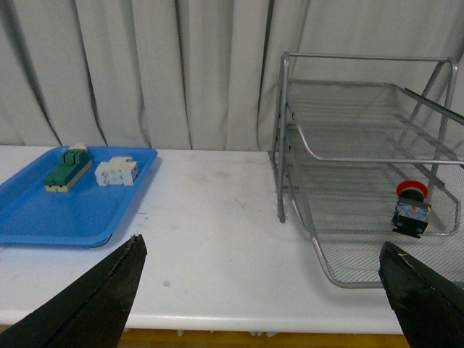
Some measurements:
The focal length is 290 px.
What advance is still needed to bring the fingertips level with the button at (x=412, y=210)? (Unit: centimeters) 21.0 cm.
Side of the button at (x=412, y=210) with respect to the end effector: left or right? Right.
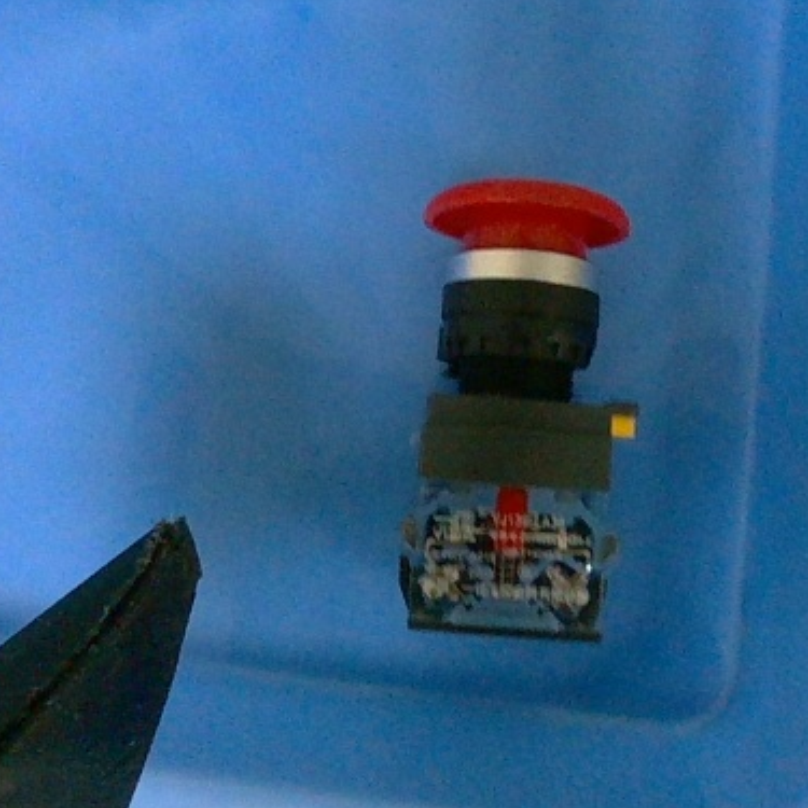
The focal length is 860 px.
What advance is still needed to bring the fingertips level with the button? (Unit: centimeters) 4.1 cm.
